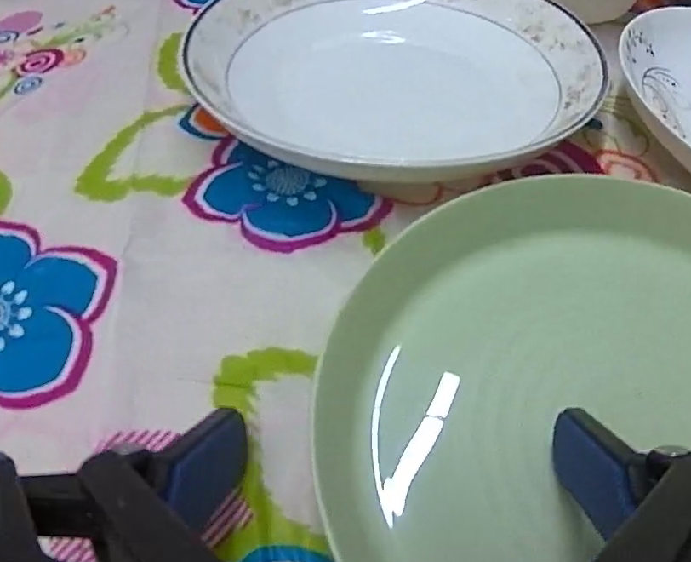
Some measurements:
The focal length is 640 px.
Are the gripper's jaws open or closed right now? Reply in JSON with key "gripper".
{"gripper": "open"}
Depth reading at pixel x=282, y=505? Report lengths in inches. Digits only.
6.0
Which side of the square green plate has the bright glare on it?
the left side, but the plate is round
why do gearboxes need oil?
Oil cuts friction and wear between the gear teeth and helps carry heat away.
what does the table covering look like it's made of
printed fabric, probably cloth
